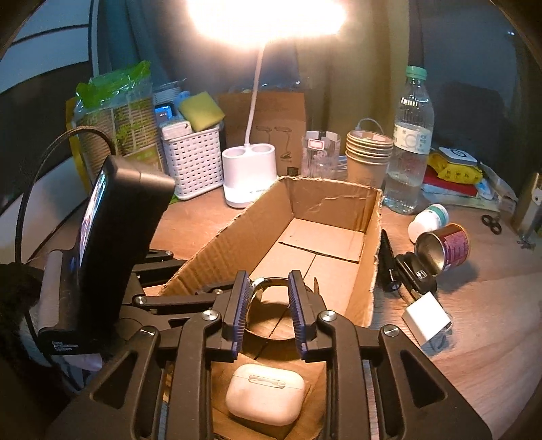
(1) does the spot at (310,317) sit closer to the lens than the spot at (200,119) does
a. No
b. Yes
Solution: b
(2) Please report the distance between the lens and the spot at (299,159).
a. 202 mm
b. 1255 mm
c. 371 mm
d. 683 mm
Solution: c
(3) If I'm looking through this camera, how far away is the spot at (181,113)?
a. 177 mm
b. 293 mm
Solution: b
